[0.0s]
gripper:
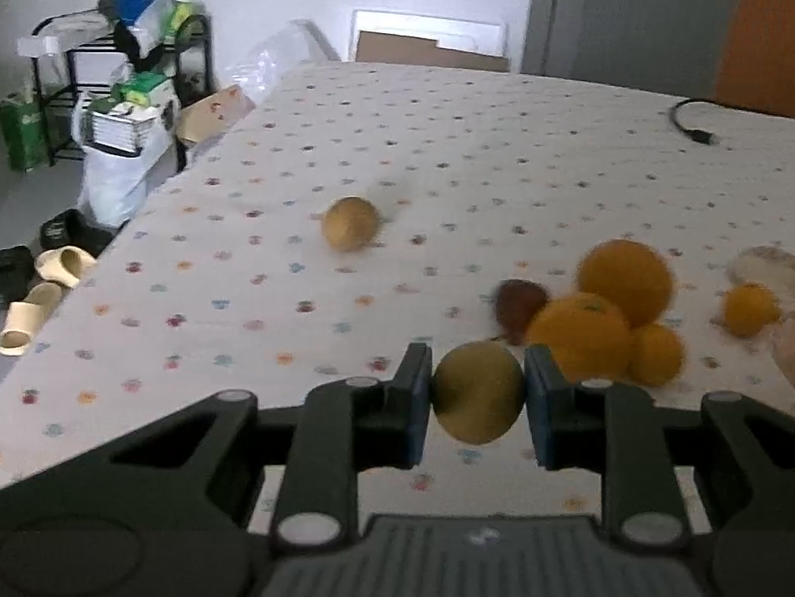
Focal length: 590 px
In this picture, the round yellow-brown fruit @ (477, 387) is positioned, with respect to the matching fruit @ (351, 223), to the right.
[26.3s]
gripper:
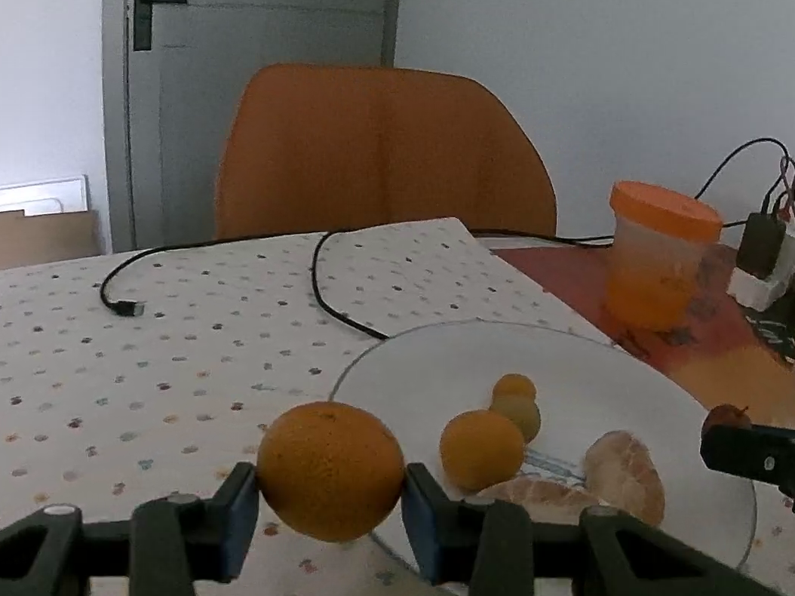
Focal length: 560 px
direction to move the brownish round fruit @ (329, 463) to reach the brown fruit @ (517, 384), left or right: right
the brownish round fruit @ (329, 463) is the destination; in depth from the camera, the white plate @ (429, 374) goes closer
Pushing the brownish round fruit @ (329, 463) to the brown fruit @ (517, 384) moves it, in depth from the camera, farther
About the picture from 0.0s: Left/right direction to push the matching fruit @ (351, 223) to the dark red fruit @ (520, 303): right.
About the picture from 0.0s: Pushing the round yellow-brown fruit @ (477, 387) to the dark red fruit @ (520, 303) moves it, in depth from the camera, farther
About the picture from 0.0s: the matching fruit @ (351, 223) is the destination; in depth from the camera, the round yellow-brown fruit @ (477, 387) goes farther
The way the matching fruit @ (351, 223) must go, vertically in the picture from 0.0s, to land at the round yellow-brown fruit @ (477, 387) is down.
